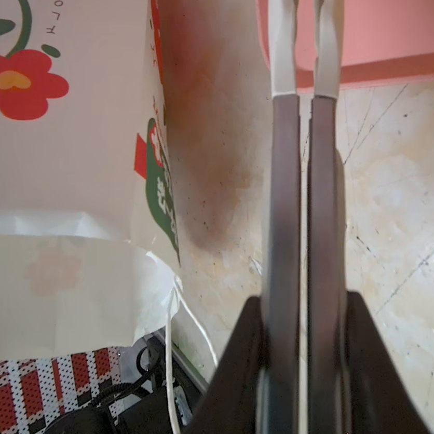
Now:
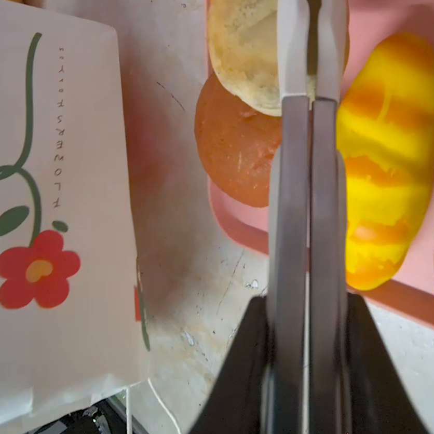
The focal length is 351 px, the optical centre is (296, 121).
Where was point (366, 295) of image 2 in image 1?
out of view
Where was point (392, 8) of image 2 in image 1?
out of view
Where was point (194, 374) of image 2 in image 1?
hidden
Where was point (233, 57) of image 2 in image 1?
out of view
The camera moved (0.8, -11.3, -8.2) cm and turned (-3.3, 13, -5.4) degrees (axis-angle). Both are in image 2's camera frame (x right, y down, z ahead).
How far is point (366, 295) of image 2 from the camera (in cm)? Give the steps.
Same point in image 1: out of view, so can't triangulate
Estimated depth ≈ 20.3 cm
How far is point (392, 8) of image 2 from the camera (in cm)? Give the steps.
Same point in image 1: out of view, so can't triangulate
Estimated depth ≈ 18.8 cm
